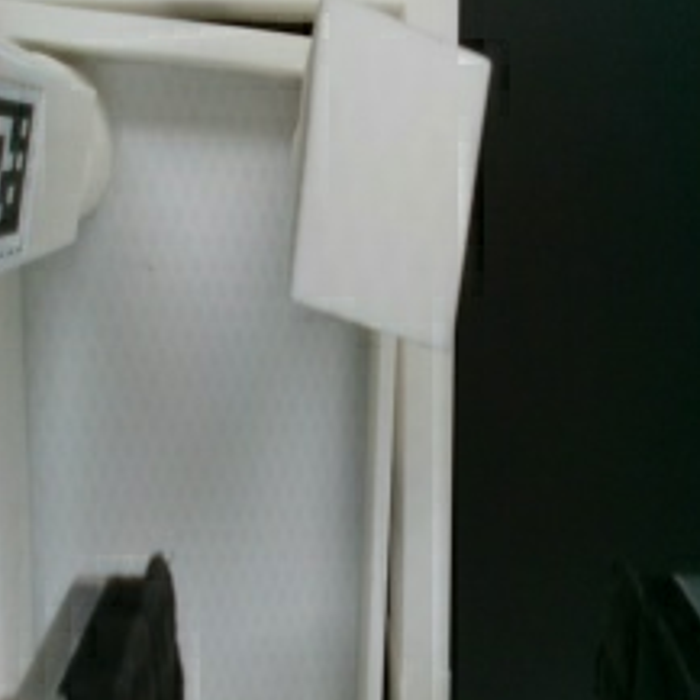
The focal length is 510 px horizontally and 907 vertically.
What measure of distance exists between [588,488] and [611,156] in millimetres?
90

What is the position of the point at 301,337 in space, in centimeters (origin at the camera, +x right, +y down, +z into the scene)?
(-2.1, -0.3, 22.2)

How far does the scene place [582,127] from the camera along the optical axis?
0.229 meters

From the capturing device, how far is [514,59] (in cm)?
22.2

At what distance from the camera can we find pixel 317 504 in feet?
0.759

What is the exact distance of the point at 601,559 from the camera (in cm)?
25.5

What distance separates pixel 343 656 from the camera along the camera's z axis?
9.47 inches

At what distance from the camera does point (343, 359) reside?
22.5 cm

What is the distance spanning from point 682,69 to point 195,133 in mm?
218

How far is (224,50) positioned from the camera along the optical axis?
0.599 ft

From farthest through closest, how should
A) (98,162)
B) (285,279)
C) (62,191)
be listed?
(285,279) > (98,162) > (62,191)

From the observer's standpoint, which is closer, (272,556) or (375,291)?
(375,291)

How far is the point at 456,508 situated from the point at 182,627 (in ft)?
0.423

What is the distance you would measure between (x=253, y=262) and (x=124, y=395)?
0.203 feet

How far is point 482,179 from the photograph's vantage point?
0.741ft

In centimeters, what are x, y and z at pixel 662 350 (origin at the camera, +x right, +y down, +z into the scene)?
(15.2, 0.0, 24.6)

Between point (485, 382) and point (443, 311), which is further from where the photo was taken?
point (485, 382)

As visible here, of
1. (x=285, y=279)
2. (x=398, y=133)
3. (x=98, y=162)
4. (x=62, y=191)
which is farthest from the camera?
(x=285, y=279)

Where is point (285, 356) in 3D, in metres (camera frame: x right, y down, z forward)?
(-0.028, 0.002, 0.222)

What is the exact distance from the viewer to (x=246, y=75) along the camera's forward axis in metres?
0.208

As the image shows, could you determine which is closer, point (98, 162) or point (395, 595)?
point (98, 162)

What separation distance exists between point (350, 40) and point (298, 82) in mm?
127

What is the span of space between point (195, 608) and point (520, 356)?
16.2 cm
